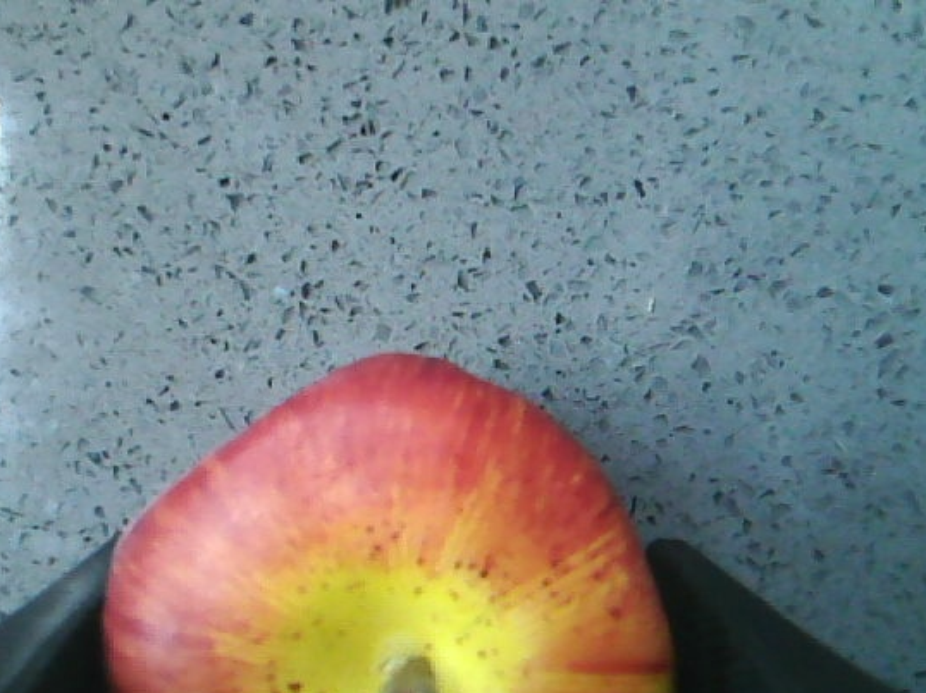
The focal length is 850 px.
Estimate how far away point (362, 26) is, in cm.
15.8
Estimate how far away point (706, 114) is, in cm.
15.8
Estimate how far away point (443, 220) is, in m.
0.157
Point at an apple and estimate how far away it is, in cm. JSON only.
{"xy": [386, 618], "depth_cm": 8.8}
